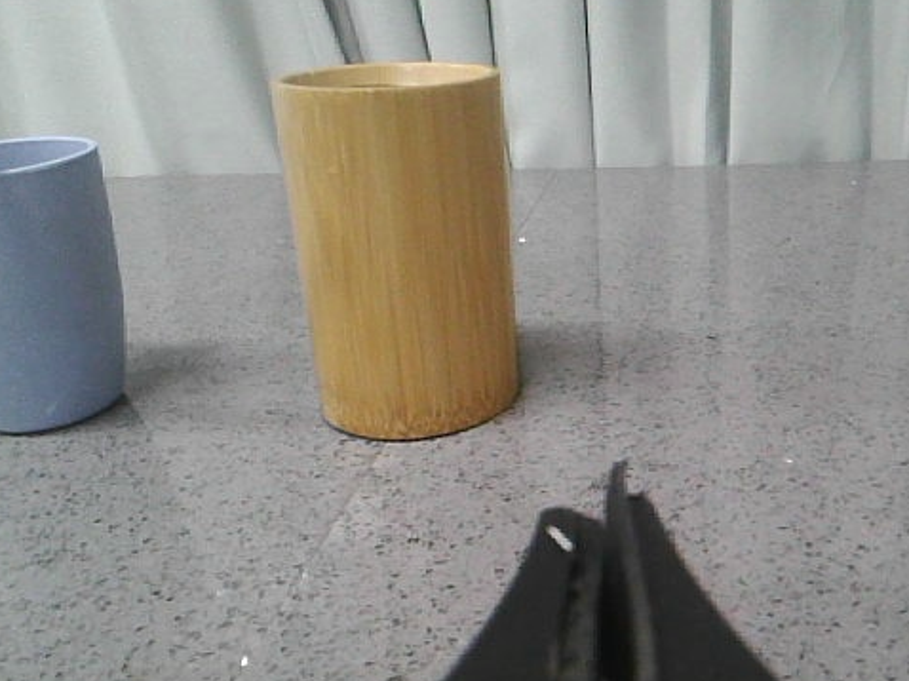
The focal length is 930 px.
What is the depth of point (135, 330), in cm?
47.9
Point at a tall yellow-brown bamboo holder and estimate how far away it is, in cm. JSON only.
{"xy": [394, 158], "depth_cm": 31.4}
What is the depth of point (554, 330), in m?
0.451
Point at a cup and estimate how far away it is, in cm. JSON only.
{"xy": [52, 335], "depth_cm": 36.0}
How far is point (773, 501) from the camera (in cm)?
30.5
